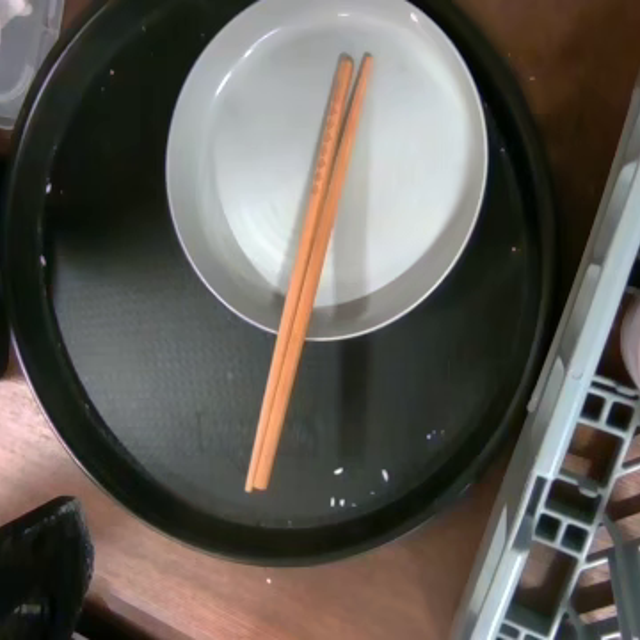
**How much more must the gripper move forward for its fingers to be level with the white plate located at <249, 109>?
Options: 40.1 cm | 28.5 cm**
28.5 cm

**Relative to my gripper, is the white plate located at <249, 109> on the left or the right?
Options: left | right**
left

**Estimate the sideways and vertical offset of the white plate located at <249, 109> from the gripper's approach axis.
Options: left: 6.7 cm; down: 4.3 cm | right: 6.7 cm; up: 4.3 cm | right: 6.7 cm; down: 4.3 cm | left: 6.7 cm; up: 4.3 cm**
left: 6.7 cm; up: 4.3 cm

